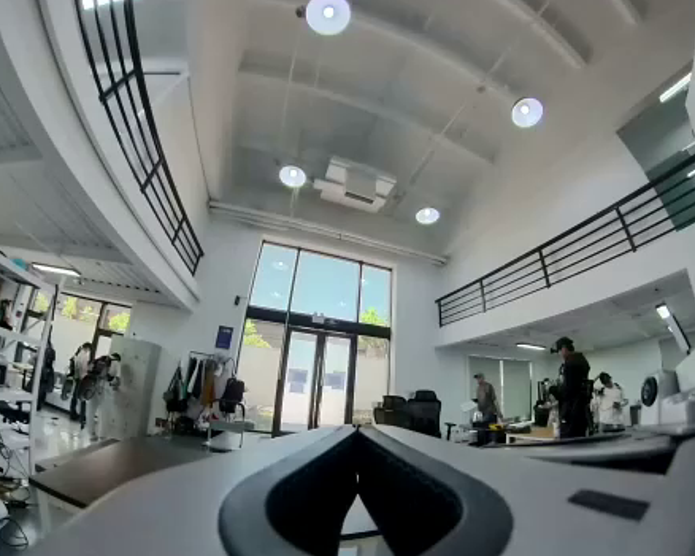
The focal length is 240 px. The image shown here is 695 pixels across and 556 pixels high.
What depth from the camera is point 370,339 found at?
578.3cm

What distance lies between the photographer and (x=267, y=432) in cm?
424.1

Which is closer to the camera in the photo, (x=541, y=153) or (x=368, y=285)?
(x=541, y=153)

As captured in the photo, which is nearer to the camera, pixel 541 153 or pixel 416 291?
pixel 541 153

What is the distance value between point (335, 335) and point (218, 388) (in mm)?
2814

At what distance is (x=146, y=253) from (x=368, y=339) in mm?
4813

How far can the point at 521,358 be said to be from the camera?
261.98 inches

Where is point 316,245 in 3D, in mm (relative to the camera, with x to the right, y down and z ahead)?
(-790, -838, 6128)

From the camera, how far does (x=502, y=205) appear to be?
4.807 meters

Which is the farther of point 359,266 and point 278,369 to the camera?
point 359,266

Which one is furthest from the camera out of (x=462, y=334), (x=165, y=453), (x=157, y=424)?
(x=462, y=334)

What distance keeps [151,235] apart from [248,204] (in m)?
3.366

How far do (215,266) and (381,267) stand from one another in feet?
14.030

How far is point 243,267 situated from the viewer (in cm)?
524.9

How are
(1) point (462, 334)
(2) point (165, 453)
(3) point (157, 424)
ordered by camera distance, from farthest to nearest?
1. (1) point (462, 334)
2. (3) point (157, 424)
3. (2) point (165, 453)

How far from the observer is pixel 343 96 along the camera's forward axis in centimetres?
412.4

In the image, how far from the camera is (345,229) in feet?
20.208

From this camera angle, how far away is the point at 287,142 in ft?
16.482

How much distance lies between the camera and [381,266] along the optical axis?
6.688 metres

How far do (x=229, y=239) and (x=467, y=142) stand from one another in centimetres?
593.4

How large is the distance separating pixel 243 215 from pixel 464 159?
5.336 m

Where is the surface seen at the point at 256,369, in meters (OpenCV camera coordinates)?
(-1.978, 1.924, 4.736)

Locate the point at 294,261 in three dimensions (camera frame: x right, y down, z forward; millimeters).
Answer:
(-1348, -435, 6053)
